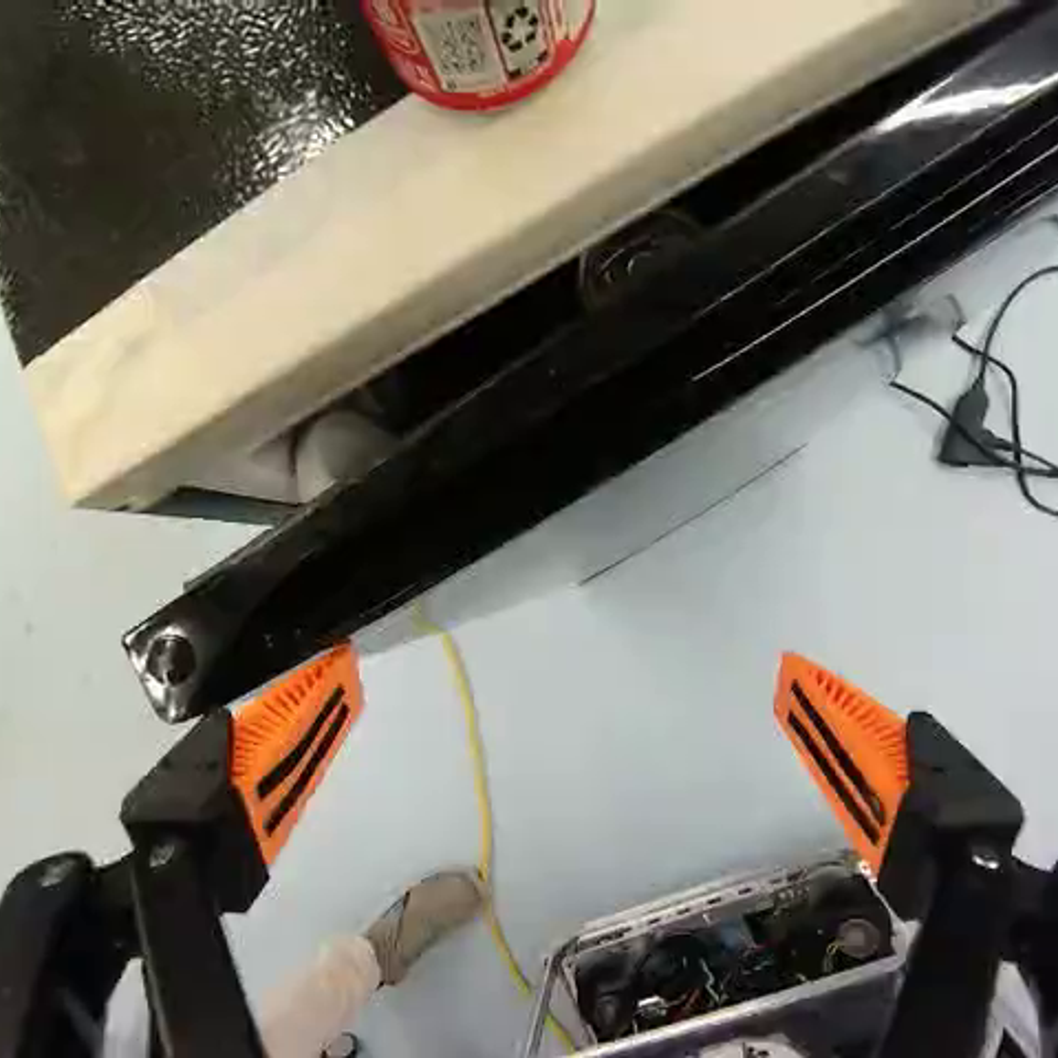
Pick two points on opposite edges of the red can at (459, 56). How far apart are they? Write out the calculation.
Real size ≈ 4.7 cm
Endpoints: (386, 56), (574, 56)
Size in the image = 574 - 386 = 188 px
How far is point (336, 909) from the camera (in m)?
0.99
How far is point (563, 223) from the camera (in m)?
0.14
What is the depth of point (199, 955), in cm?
8.8
